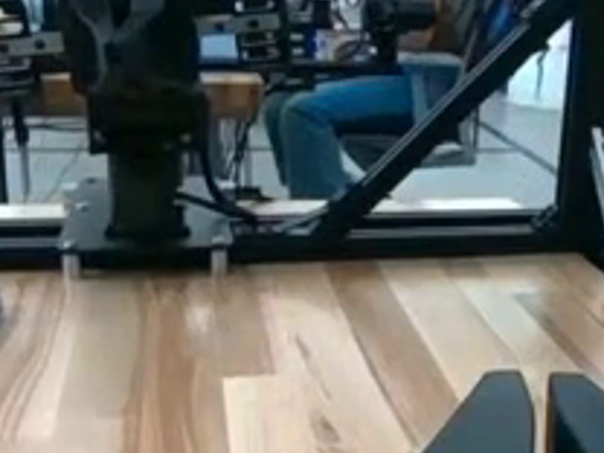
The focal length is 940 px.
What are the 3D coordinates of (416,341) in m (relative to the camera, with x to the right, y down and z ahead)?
(0.078, 0.077, 0.625)

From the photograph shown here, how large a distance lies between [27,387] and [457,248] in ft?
1.211

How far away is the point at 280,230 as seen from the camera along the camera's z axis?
2.532ft

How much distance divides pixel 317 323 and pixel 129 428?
17.4cm

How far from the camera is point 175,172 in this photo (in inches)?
29.51

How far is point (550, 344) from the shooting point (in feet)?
2.027

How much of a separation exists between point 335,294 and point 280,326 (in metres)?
0.069

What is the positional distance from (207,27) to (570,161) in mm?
341

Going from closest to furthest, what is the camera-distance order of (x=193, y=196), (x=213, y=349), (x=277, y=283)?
(x=213, y=349) < (x=277, y=283) < (x=193, y=196)

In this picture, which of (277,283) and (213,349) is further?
(277,283)

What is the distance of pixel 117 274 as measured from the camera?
74.1 centimetres

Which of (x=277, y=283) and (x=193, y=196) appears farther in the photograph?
(x=193, y=196)

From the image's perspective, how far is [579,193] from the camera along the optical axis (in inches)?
30.72

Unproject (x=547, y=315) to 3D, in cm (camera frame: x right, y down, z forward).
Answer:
(17.8, 6.4, 66.4)

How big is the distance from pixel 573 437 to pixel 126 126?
66.7 centimetres

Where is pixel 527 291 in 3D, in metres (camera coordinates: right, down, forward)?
(0.174, 0.050, 0.709)

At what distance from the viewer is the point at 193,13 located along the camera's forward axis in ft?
1.978

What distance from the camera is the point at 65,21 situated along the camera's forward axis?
62.0cm

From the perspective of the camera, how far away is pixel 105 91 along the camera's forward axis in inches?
27.84

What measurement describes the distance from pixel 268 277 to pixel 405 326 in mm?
134

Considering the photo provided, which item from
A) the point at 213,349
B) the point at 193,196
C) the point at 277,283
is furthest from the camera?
the point at 193,196

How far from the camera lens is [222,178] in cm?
84.1
